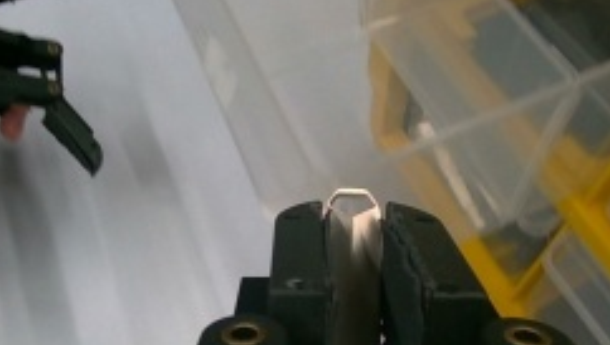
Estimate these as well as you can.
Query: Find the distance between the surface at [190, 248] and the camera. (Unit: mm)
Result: Estimated at 331 millimetres.
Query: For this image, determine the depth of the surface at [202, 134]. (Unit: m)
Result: The camera is 0.380 metres from the surface at [202, 134].
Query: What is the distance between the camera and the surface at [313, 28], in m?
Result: I'd say 0.263 metres.
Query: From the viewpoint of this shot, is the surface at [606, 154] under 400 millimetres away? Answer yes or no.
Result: yes
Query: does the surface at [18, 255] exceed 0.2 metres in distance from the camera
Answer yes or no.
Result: yes
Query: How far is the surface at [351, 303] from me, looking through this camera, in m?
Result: Roughly 0.090 metres.
